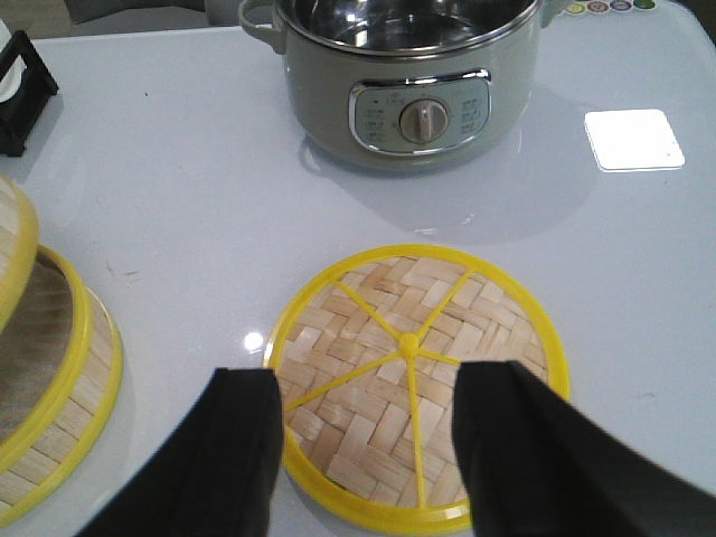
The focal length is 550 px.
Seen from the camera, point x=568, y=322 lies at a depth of 0.436 metres.
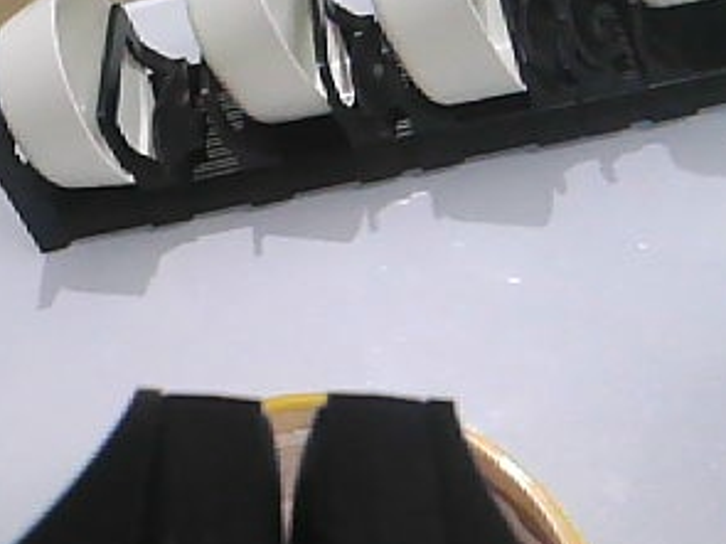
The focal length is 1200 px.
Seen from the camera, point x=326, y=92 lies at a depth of 0.617 metres.
